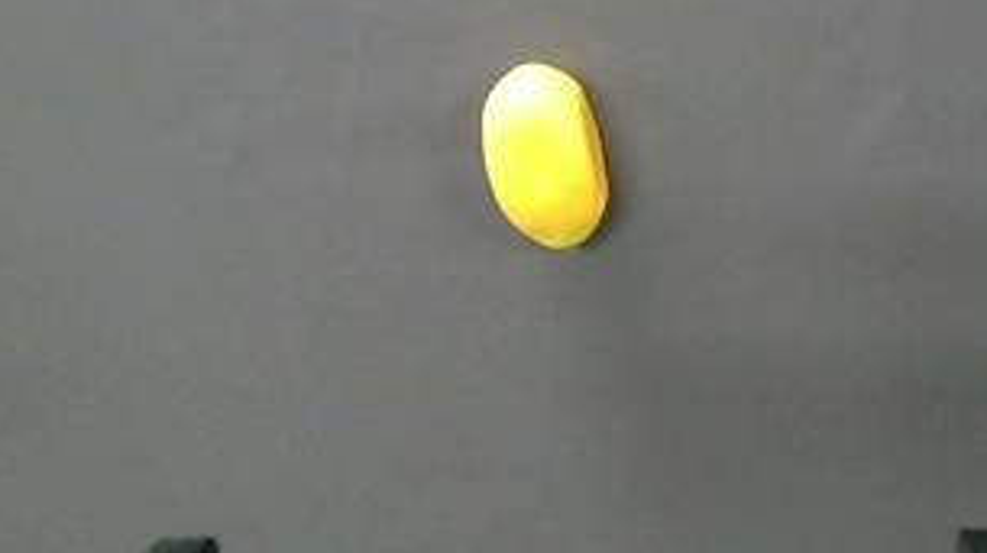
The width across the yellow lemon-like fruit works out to 5.5 centimetres.
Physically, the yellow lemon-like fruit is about 8.7 centimetres in length.
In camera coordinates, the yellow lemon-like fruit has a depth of 55.4 centimetres.
